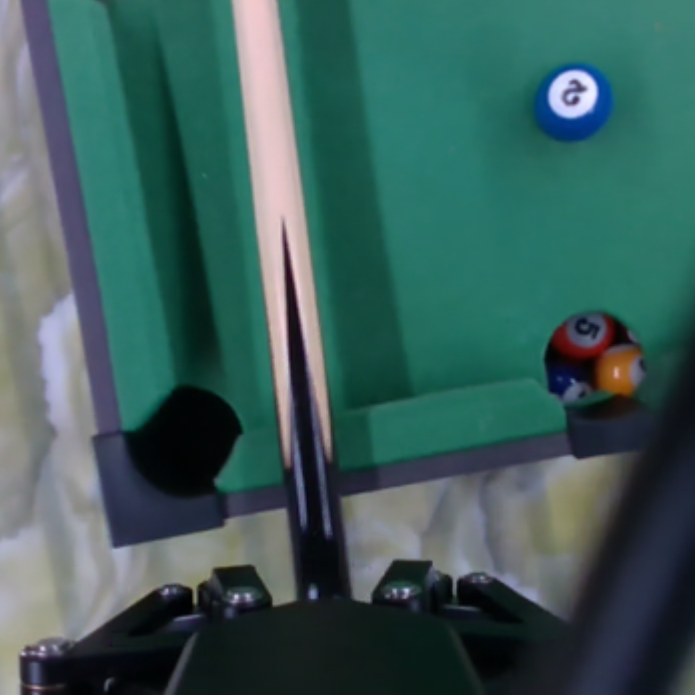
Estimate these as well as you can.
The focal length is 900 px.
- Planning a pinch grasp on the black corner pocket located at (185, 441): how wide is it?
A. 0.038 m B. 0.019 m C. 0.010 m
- A
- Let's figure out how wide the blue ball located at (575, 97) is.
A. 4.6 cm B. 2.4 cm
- B
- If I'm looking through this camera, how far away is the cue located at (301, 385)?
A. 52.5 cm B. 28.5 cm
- B
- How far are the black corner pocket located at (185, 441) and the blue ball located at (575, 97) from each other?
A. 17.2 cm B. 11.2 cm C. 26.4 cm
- A
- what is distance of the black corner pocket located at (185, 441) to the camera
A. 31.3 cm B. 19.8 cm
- A
